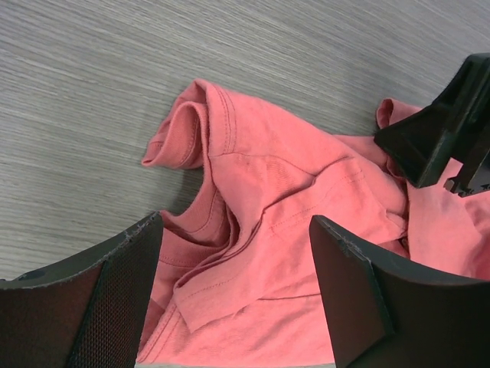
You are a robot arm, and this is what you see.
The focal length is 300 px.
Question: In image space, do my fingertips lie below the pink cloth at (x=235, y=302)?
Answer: no

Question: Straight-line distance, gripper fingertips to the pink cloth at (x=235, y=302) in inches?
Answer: 3.3 inches

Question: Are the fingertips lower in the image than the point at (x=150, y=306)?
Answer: no

